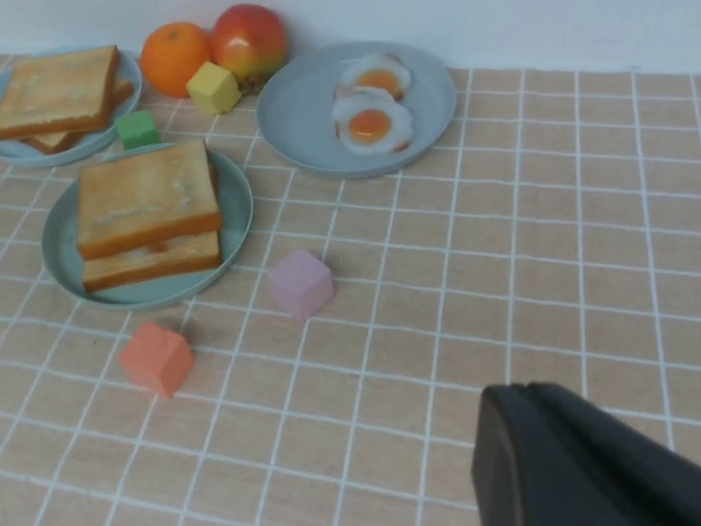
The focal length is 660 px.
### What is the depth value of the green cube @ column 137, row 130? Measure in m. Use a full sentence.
Measured from the camera, the green cube @ column 137, row 130 is 0.633 metres away.

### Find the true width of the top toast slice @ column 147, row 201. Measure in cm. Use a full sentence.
To grasp the top toast slice @ column 147, row 201, the gripper must open about 11.5 centimetres.

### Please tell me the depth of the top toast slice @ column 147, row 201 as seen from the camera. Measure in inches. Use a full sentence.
Measured from the camera, the top toast slice @ column 147, row 201 is 21.6 inches away.

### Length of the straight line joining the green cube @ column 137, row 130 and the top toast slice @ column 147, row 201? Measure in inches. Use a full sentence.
As the crow flies, the green cube @ column 137, row 130 to the top toast slice @ column 147, row 201 is 4.6 inches.

